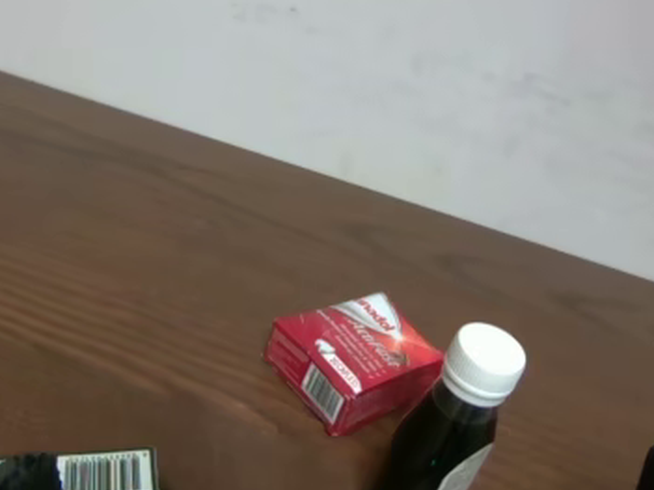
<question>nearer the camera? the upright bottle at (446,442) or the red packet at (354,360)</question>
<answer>The upright bottle.</answer>
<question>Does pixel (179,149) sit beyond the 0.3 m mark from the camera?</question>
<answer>Yes.</answer>
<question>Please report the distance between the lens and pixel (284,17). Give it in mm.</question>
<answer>587 mm.</answer>
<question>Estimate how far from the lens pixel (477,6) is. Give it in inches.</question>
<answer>21.5 in.</answer>
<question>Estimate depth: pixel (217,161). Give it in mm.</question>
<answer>605 mm.</answer>
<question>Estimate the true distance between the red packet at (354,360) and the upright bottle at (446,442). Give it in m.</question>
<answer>0.088 m.</answer>
